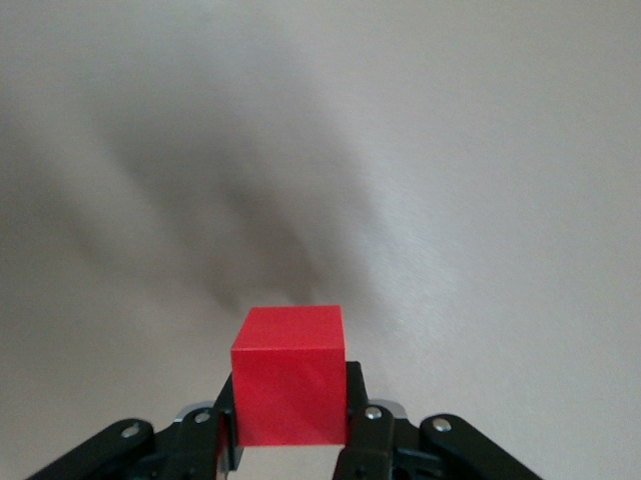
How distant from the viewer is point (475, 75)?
7.99 inches

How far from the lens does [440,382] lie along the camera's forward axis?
22.3cm

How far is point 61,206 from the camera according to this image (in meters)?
0.214

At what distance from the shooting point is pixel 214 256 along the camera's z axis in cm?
21.6

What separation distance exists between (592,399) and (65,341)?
1.011 ft

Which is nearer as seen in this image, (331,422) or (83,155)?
(331,422)

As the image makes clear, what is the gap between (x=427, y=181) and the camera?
0.210 meters

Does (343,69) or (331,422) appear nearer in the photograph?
(331,422)

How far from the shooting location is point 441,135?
0.207 m

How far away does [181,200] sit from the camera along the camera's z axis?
0.213 metres

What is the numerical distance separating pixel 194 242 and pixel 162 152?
0.052 m

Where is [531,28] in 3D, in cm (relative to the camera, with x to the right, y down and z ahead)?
(10.9, -11.1, 20.0)

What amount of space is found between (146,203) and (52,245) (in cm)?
6.0

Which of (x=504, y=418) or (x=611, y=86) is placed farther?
(x=504, y=418)

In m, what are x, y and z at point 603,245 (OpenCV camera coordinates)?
(0.156, 0.002, 0.213)

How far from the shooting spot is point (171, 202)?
21.3 cm

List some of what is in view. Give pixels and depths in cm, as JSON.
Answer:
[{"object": "red cube", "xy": [289, 376], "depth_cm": 12.6}]

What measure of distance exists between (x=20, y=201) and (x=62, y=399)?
11.8 cm
